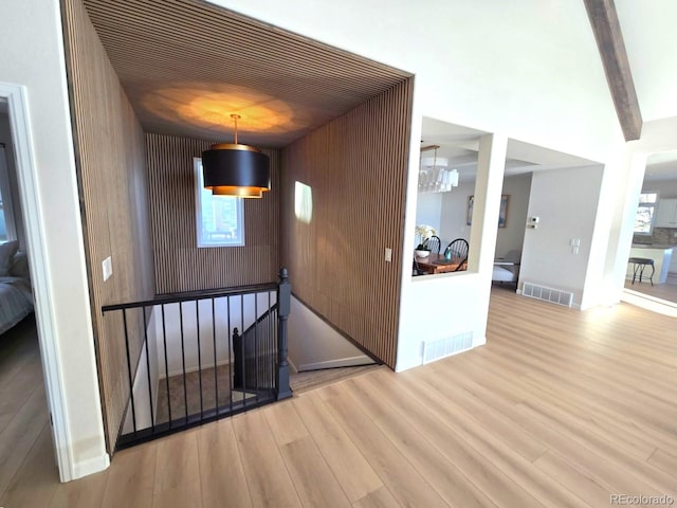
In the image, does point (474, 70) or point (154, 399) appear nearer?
point (474, 70)

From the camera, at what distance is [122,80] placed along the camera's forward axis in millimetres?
2465

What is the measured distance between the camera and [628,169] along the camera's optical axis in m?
4.50

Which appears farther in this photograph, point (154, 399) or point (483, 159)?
point (154, 399)

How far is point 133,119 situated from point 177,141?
58.8 inches

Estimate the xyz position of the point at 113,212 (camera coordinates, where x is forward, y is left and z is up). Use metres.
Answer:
(2.11, 1.68, 0.31)

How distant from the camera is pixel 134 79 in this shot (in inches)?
96.4

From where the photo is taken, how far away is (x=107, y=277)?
183cm

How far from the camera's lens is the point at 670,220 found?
24.2 ft

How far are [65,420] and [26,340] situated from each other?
100 inches

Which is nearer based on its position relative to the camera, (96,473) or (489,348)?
(96,473)

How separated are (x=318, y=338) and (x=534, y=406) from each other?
2.63m

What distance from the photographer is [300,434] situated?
1.93 meters

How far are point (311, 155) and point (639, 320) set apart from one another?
5568 mm

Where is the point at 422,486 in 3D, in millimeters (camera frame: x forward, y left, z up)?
(1576, -469, -1296)

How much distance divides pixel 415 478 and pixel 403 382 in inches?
38.4

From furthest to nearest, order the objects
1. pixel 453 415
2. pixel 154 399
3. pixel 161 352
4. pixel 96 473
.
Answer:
pixel 161 352, pixel 154 399, pixel 453 415, pixel 96 473

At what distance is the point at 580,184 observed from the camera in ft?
15.4

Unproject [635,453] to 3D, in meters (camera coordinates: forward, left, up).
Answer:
(1.84, -1.93, -1.30)

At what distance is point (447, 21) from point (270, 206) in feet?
13.0

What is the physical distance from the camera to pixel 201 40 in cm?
185

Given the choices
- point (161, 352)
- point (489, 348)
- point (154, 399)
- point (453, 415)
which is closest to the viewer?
point (453, 415)

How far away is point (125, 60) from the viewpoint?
84.4 inches
